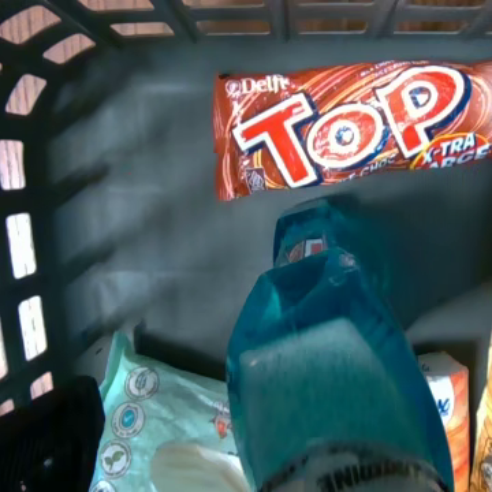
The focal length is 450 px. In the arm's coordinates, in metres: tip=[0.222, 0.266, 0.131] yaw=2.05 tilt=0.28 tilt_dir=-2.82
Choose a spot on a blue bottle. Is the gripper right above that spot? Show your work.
Blue bottle: pixel (327, 342)
Where the gripper would land: (296, 275)
Error right in the image ≈ 0.003 m
Error up in the image ≈ 0.022 m (measured parallel to the ground, though from here the point appears below the landing spot)
Image right, in the arm's axes = (cos(yaw), sin(yaw)) = (cos(2.05), sin(2.05)) = (-0.461, 0.887)
Image up, in the arm's axes = (-sin(yaw), cos(yaw)) = (-0.887, -0.461)
Move = error right × image right + error up × image up = 0.003 × (-0.461, 0.887) + 0.022 × (-0.887, -0.461) = (-0.021, -0.007) m
New position = tip + move = (0.222, 0.266) + (-0.021, -0.007) = (0.201, 0.259) m
Length of the move = √((-0.021)² + (-0.007)²) = 0.022 m
Lined up (within 0.02 m)? 0.022 ≥ 0.02, so no
